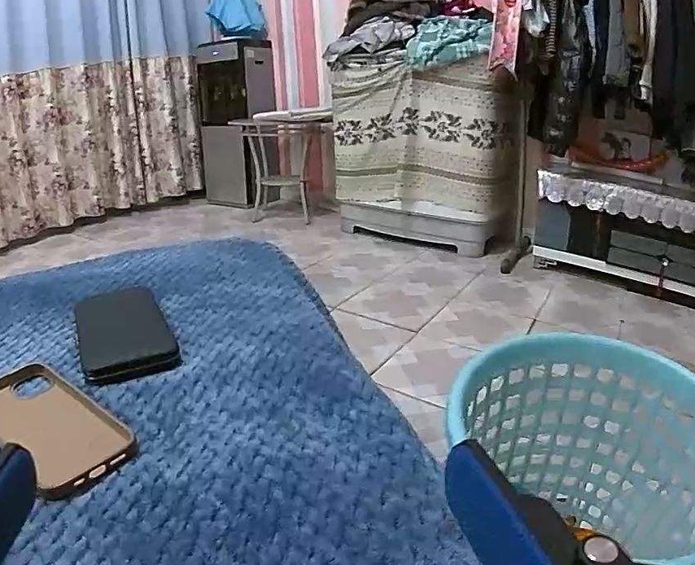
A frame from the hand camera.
Distance between the spot at [541, 177] and the spot at [24, 488] please
Measure in m. roughly 2.072 m
Camera-to-spot at [254, 475] range (m)? roughly 0.263 m
Where in the image do you see a phone case, and how far from the camera (in m)? [51, 430], 0.282 m
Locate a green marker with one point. not in frame
